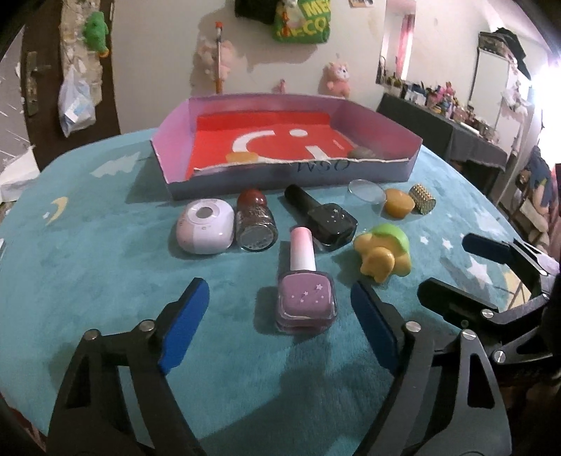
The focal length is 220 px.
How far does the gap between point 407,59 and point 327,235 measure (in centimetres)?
179.8

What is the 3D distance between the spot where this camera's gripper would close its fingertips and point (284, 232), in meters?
0.057

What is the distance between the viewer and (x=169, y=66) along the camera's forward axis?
0.879 meters

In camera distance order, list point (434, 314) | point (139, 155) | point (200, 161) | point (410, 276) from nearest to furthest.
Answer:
point (434, 314) → point (410, 276) → point (200, 161) → point (139, 155)

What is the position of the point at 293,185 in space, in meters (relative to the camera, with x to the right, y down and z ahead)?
(0.015, -0.036, 0.204)

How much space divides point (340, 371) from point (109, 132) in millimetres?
1457

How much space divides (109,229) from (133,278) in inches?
2.93

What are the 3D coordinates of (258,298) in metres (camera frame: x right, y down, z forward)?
(-0.013, 0.048, 0.133)

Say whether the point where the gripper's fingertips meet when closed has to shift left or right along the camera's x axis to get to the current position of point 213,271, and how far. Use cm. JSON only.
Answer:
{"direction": "left", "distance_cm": 4.6}

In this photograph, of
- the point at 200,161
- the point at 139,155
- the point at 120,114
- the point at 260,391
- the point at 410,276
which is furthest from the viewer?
the point at 120,114

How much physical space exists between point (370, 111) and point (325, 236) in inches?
11.16

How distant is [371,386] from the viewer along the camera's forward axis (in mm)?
90

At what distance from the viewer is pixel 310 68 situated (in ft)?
3.531

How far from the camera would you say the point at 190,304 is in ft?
0.288

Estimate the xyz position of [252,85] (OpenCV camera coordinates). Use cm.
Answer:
(-15.6, -82.1, 108.9)

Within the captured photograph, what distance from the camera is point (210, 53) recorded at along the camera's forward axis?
847 mm

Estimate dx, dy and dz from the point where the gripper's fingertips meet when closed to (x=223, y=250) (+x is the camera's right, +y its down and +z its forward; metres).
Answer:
(-0.040, -0.015, 0.023)

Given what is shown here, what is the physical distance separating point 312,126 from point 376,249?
318 millimetres

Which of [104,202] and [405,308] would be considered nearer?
[405,308]

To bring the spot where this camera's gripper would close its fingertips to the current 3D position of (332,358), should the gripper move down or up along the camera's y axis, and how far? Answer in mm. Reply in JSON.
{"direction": "down", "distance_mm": 43}

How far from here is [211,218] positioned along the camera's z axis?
0.497 ft

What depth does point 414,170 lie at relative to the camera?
11.99 inches

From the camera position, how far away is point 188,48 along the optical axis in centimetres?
84.1

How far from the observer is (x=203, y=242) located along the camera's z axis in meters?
0.143

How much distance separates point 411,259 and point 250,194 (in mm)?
152

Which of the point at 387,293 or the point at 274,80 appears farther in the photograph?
the point at 274,80

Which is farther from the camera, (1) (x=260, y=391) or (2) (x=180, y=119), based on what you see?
(2) (x=180, y=119)
